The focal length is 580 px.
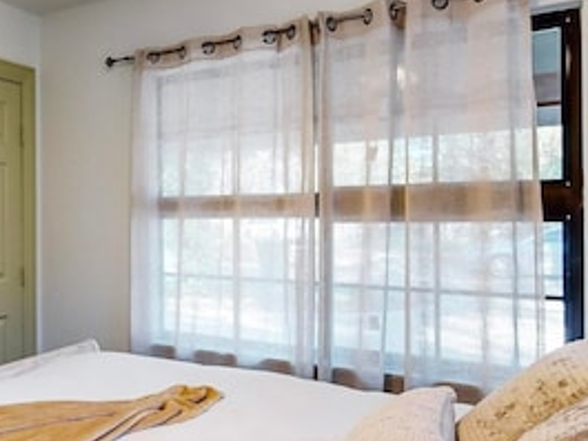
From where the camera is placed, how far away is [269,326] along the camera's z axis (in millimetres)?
2674

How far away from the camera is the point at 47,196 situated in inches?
126

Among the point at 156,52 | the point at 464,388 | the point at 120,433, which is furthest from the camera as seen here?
the point at 156,52

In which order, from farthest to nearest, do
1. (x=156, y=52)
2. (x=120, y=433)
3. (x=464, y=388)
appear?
(x=156, y=52) → (x=464, y=388) → (x=120, y=433)

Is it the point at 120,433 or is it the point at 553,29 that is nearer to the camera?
the point at 120,433

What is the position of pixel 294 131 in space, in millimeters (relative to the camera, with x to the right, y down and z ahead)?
(-27, -395, 2644)

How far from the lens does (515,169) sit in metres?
2.33

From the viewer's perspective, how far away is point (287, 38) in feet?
8.69

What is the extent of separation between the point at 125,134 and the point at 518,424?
7.97ft

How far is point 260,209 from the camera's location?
269 centimetres

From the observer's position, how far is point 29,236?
3145 mm

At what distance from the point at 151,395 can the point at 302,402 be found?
1.51 ft

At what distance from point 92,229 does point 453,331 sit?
1.89 metres

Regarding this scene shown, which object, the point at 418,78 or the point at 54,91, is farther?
the point at 54,91

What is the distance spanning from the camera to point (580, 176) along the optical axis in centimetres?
238

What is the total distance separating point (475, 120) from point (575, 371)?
4.46 ft

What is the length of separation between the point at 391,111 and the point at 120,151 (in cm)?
142

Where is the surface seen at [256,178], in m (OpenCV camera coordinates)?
(-0.20, -0.20, 2.70)

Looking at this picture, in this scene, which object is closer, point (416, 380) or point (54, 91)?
point (416, 380)

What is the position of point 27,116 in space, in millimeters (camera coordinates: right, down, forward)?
(-1542, -606, 3110)

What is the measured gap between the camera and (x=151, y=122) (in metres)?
2.89

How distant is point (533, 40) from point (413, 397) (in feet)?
5.48

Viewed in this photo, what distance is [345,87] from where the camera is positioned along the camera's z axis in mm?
2582
